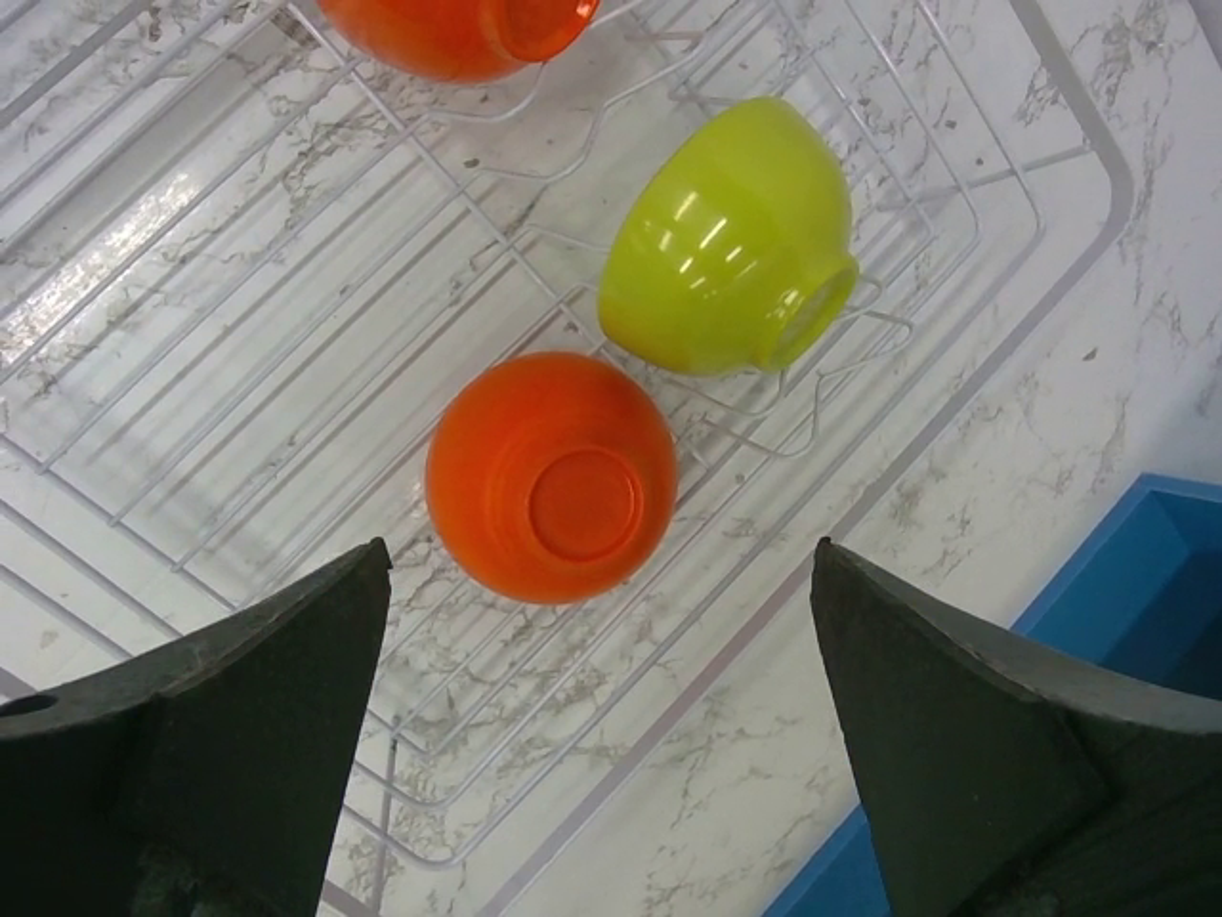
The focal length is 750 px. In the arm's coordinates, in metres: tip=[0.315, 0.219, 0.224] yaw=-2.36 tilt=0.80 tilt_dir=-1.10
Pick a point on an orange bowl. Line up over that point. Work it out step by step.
Orange bowl: pixel (554, 469)
Going straight down, the gripper lands at: (489, 474)
Error right in the picture ≈ 0.022 m
Error up in the picture ≈ 0.002 m
Picture right, in the arm's axes = (cos(yaw), sin(yaw)) = (cos(-2.36), sin(-2.36)) = (-0.710, -0.704)
Picture up, in the arm's axes = (-sin(yaw), cos(yaw)) = (0.704, -0.710)
Move = error right × picture right + error up × picture up = 0.022 × (-0.710, -0.704) + 0.002 × (0.704, -0.710) = (-0.014, -0.017) m
Goal = tip + move = (0.315, 0.219) + (-0.014, -0.017) = (0.301, 0.202) m
Length of the move = √((-0.014)² + (-0.017)²) = 0.022 m
Already lined up (within 0.02 m)? 0.022 ≥ 0.02, so no
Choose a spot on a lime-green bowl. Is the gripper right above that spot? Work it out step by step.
Lime-green bowl: pixel (732, 268)
Going straight down, the gripper lands at: (489, 474)
Error right in the picture ≈ 0.075 m
Error up in the picture ≈ 0.073 m
Picture right, in the arm's axes = (cos(yaw), sin(yaw)) = (cos(-2.36), sin(-2.36)) = (-0.710, -0.704)
Picture up, in the arm's axes = (-sin(yaw), cos(yaw)) = (0.704, -0.710)
Move = error right × picture right + error up × picture up = 0.075 × (-0.710, -0.704) + 0.073 × (0.704, -0.710) = (-0.002, -0.105) m
Goal = tip + move = (0.315, 0.219) + (-0.002, -0.105) = (0.313, 0.114) m
Length of the move = √((-0.002)² + (-0.105)²) = 0.105 m
Lined up (within 0.02 m)? 0.105 ≥ 0.02, so no
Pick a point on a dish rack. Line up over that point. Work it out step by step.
Dish rack: pixel (273, 239)
Going straight down, the gripper lands at: (489, 474)
Error right in the picture ≈ -0.079 m
Error up in the picture ≈ 0.094 m
Picture right, in the arm's axes = (cos(yaw), sin(yaw)) = (cos(-2.36), sin(-2.36)) = (-0.710, -0.704)
Picture up, in the arm's axes = (-sin(yaw), cos(yaw)) = (0.704, -0.710)
Move = error right × picture right + error up × picture up = -0.079 × (-0.710, -0.704) + 0.094 × (0.704, -0.710) = (0.122, -0.011) m
Goal = tip + move = (0.315, 0.219) + (0.122, -0.011) = (0.437, 0.208) m
Length of the move = √(0.122² + (-0.011)²) = 0.122 m
Already lined up (within 0.02 m)? 0.122 ≥ 0.02, so no
